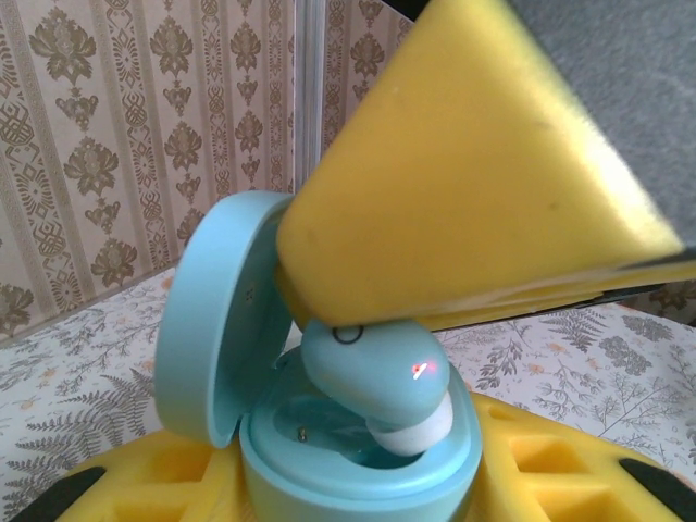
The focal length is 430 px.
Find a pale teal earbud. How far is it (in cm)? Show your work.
Position in the image: (381, 397)
Opposite edges: (318, 388), (447, 388)
Apparent size = 447 - 318 = 129 px
Real size: about 1.7 cm
Depth = focal length * real size / apparent size = 430 * 1.7 / 129 = 5.7 cm
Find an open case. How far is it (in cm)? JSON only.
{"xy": [327, 458], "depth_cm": 5.7}
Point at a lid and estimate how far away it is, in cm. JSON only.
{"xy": [212, 315], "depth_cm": 5.0}
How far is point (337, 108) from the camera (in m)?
0.82
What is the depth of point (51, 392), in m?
0.41
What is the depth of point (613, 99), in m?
0.04
